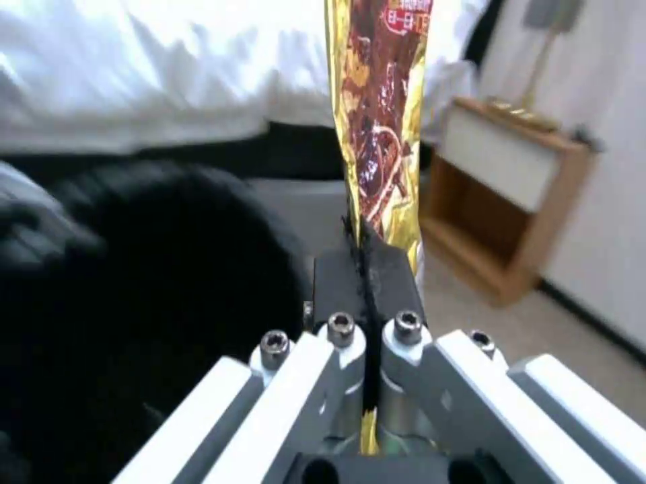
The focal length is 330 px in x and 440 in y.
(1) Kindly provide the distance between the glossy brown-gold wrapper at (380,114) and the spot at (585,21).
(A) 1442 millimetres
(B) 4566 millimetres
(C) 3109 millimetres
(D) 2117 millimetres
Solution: A
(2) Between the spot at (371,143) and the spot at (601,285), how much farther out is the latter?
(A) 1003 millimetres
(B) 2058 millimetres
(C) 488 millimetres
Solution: A
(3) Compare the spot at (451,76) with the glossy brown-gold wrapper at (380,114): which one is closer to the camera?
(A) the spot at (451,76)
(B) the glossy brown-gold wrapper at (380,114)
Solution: B
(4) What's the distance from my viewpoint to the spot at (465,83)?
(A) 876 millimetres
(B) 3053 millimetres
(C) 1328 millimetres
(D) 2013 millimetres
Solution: C
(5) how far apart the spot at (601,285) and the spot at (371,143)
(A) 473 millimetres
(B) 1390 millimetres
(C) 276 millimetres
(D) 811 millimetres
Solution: B
